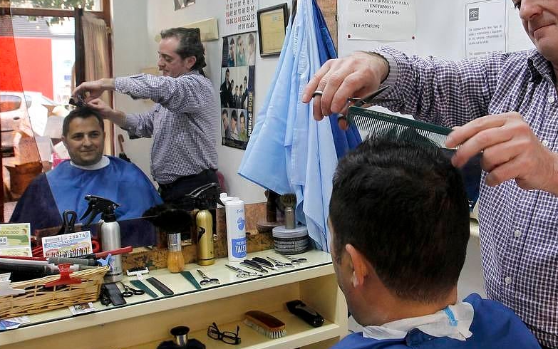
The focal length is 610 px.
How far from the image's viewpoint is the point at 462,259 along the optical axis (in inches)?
44.5

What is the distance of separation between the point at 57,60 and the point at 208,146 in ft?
2.01

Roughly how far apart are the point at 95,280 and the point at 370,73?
1.15m

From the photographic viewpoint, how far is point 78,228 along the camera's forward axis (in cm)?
219

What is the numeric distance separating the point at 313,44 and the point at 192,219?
82 centimetres

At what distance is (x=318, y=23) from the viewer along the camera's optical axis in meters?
2.46

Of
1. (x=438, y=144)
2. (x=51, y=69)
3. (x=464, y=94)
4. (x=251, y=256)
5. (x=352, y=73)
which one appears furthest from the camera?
(x=251, y=256)

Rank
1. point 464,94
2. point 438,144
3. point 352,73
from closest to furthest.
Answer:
point 438,144 → point 352,73 → point 464,94

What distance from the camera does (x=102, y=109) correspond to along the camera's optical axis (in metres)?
2.20

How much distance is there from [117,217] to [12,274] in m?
0.40

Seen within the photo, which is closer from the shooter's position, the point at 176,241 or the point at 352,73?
the point at 352,73

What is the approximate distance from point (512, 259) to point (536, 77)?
451 millimetres

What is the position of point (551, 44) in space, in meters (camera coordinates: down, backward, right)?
(-0.28, -1.27, 0.59)

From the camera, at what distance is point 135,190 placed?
2282 millimetres

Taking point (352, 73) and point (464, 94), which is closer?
point (352, 73)

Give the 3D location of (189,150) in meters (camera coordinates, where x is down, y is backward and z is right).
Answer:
(-0.09, -2.39, -0.33)

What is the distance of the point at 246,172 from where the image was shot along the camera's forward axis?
8.02ft

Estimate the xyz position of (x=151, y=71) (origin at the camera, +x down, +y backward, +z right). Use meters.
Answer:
(-0.37, -2.28, -0.45)

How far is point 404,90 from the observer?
5.01 feet

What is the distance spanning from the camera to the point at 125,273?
7.45 ft

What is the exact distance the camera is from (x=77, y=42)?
6.99ft

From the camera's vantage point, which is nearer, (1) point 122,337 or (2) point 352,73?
(2) point 352,73

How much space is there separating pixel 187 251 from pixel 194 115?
1.69 ft
